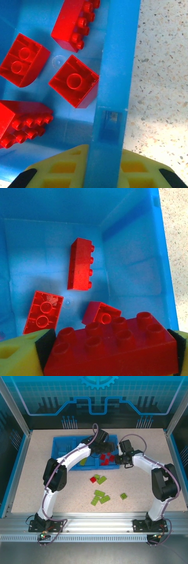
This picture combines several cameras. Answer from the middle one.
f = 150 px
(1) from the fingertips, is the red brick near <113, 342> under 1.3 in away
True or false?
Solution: True
